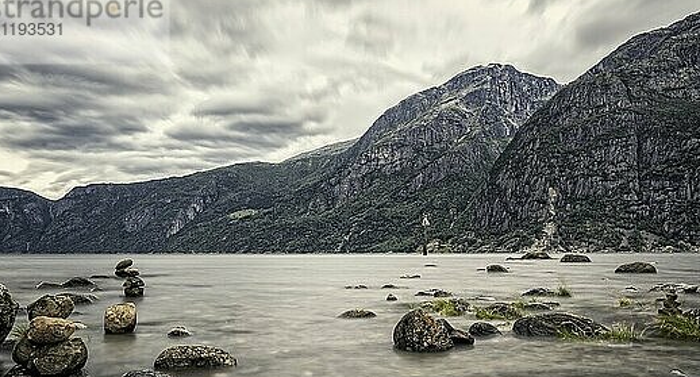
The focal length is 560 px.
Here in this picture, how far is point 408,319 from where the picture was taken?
21.7 metres

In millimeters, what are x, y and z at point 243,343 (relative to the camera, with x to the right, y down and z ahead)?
(-4406, 6489, 23386)

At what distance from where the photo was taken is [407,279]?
72294mm

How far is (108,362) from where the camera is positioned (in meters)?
19.1

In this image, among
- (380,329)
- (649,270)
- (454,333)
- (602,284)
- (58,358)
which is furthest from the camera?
(649,270)

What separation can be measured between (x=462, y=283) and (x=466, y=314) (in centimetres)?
3193

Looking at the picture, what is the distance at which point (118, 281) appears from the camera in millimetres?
75952

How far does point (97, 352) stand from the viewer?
21.3 metres

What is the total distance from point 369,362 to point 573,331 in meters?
9.35

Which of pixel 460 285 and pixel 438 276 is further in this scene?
pixel 438 276

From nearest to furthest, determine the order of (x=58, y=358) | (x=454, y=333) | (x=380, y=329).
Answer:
(x=58, y=358)
(x=454, y=333)
(x=380, y=329)

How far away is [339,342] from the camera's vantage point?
23.4 m

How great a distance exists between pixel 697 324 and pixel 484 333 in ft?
28.4

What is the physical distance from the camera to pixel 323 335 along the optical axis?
25.3 m

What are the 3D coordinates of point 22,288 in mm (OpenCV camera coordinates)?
(-36726, 11249, 63905)

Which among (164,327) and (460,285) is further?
(460,285)

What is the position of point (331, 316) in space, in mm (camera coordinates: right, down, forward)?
(-1042, 7488, 32440)

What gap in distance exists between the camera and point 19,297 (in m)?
49.8

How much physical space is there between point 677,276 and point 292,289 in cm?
4718

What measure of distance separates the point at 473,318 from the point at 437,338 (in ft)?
33.3

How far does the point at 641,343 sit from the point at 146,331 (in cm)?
2175

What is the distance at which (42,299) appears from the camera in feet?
91.9

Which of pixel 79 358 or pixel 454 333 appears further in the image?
pixel 454 333
